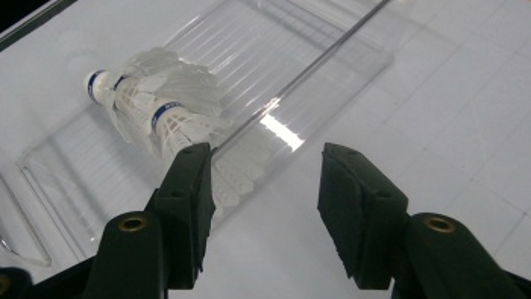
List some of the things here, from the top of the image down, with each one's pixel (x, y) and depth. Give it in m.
- white shuttlecock: [131, 113]; 0.193 m
- white shuttlecock: [176, 128]; 0.173 m

